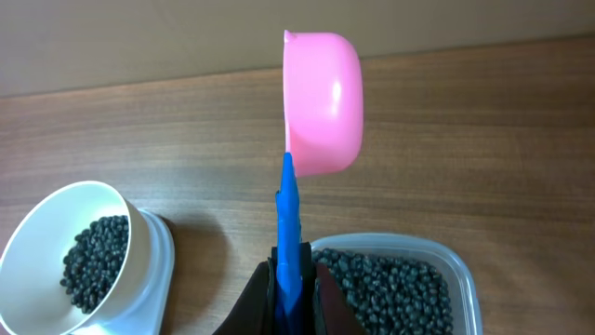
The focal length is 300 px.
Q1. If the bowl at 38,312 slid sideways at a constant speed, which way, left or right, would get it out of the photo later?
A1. right

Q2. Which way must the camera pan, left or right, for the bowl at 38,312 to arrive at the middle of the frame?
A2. left

